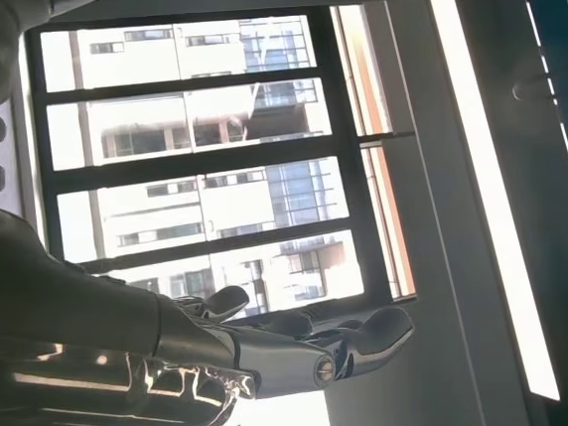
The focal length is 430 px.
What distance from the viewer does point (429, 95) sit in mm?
2879

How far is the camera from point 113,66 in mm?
2849

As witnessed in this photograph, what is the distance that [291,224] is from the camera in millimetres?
2881

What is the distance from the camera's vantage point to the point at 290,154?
293.7 cm

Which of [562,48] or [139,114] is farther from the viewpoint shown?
[139,114]

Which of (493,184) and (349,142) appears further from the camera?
(349,142)

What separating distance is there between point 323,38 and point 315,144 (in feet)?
2.63

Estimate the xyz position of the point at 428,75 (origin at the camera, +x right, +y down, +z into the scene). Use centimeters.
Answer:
(99.6, -94.4, 290.3)

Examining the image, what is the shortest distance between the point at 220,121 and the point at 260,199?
59.1 centimetres

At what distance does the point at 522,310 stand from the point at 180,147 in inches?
86.04

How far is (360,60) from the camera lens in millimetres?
3174

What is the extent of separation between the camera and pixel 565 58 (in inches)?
59.91

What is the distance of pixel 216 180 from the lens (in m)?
2.86

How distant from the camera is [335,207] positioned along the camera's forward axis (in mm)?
2932

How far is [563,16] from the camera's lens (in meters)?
1.54

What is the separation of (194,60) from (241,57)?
0.33 m

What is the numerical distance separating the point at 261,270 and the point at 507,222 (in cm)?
150.6

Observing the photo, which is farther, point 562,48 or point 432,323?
point 432,323

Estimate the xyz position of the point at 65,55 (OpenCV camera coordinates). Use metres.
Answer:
(-1.425, -1.030, 2.804)

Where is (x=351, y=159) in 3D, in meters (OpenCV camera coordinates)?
(0.471, -0.376, 2.982)

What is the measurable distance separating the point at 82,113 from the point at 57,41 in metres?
0.51
